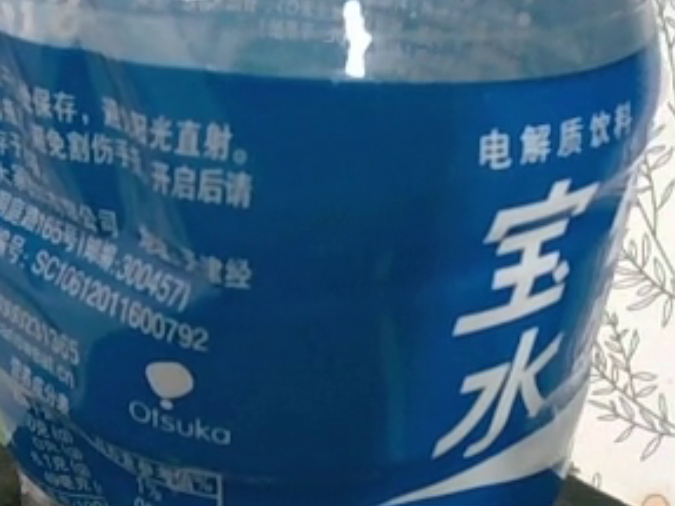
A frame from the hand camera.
hey which is further back, the spot at [372, 260] or the spot at [657, 307]
Format: JSON
Answer:
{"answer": "spot at [657, 307]"}
Compute the norm of the vector from the spot at [657, 307] to the spot at [372, 260]. (in cm) A rough figure will do. Format: JSON
Answer:
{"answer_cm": 26}
Looking at this photo, what's the depth of the spot at [422, 330]? (in cm) A rough figure will do. Format: JSON
Answer:
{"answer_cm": 6}
Any idea how far the spot at [243, 495] is from the spot at [48, 417]? (in cm) A rough figure will do. Format: JSON
Answer:
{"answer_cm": 2}
what depth is the spot at [243, 495] at
(in cm) A rough figure will do. Format: JSON
Answer:
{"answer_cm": 7}
